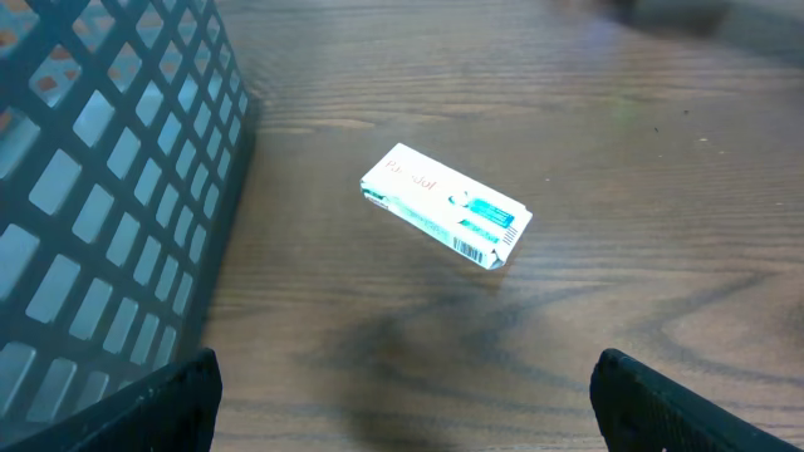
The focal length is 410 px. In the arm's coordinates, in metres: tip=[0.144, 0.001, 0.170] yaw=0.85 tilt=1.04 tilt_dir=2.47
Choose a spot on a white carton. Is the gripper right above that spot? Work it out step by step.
White carton: at (446, 207)
Where the gripper would land: (428, 446)
Error right in the picture: about 0.018 m
Error up in the picture: about 0.158 m
Picture right, in the arm's axes = (cos(yaw), sin(yaw)) = (cos(0.85), sin(0.85)) = (0.660, 0.751)
Picture up, in the arm's axes = (-sin(yaw), cos(yaw)) = (-0.751, 0.660)
Move = error right * picture right + error up * picture up = 0.018 * (0.660, 0.751) + 0.158 * (-0.751, 0.660) = (-0.107, 0.118) m
Goal = tip + move = (0.144, 0.001) + (-0.107, 0.118) = (0.037, 0.119) m
Length of the move = sqrt((-0.107)^2 + 0.118^2) = 0.159 m
Lined up (within 0.02 m)? 0.159 >= 0.02, so no
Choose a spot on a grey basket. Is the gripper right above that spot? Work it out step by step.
Grey basket: at (99, 187)
Where the gripper would land: (428, 446)
Error right in the picture: about -0.144 m
Error up in the picture: about 0.092 m
Picture right, in the arm's axes = (cos(yaw), sin(yaw)) = (cos(0.85), sin(0.85)) = (0.660, 0.751)
Picture up, in the arm's axes = (-sin(yaw), cos(yaw)) = (-0.751, 0.660)
Move = error right * picture right + error up * picture up = -0.144 * (0.660, 0.751) + 0.092 * (-0.751, 0.660) = (-0.164, -0.047) m
Goal = tip + move = (0.144, 0.001) + (-0.164, -0.047) = (-0.020, -0.046) m
Length of the move = sqrt((-0.164)^2 + (-0.047)^2) = 0.171 m
Lined up (within 0.02 m)? 0.171 >= 0.02, so no
